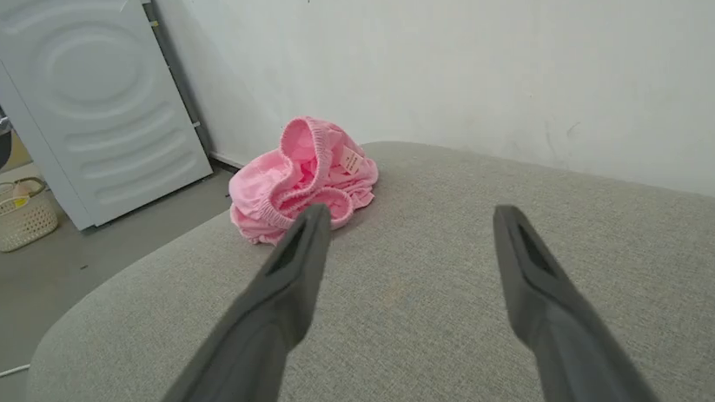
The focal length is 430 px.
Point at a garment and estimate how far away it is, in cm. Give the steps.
Position in the image: (301, 179)
Endpoints: (249, 240), (353, 140)
Apparent size = sqrt((353 - 249)^2 + (240 - 140)^2) = 144 px
True size: about 14.6 cm
Depth = focal length * true size / apparent size = 430 * 14.6 / 144 = 43.6 cm
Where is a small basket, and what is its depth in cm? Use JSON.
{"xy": [13, 212], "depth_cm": 145.7}
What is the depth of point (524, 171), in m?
0.488
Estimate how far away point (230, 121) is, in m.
1.505
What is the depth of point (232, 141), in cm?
158.3
